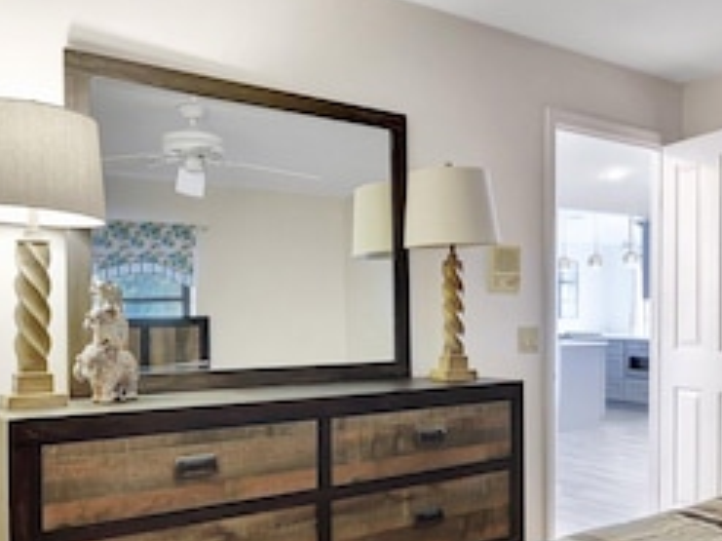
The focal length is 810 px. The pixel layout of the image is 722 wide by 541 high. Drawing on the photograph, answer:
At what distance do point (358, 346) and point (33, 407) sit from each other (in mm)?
1091

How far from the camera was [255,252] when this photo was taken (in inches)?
112

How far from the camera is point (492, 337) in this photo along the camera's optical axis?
128 inches

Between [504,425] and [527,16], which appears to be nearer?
[504,425]

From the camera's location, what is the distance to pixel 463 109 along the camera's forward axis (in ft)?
10.6

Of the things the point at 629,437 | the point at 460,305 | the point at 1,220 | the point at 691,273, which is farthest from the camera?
the point at 629,437

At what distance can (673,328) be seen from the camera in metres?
3.66

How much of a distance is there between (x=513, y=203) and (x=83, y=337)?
5.53 feet

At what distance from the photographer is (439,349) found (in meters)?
3.14

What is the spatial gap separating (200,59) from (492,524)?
69.5 inches

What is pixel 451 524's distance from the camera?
8.36 feet

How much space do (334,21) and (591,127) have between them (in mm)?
1281

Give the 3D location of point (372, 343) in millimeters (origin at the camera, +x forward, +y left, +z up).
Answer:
(2991, -66, -271)

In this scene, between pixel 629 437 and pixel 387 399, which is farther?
pixel 629 437

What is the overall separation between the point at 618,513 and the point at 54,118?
360 cm

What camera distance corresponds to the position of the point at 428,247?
2923mm

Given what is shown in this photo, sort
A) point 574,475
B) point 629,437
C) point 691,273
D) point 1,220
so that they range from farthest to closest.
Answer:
1. point 629,437
2. point 574,475
3. point 691,273
4. point 1,220

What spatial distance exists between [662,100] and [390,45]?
1561 mm

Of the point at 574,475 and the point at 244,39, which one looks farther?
the point at 574,475

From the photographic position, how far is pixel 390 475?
2450 millimetres

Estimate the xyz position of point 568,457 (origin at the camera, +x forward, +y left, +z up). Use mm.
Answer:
(6240, -1687, -1516)

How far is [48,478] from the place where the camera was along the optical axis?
203cm

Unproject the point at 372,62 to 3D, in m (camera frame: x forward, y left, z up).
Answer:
(3.05, -0.07, 0.74)
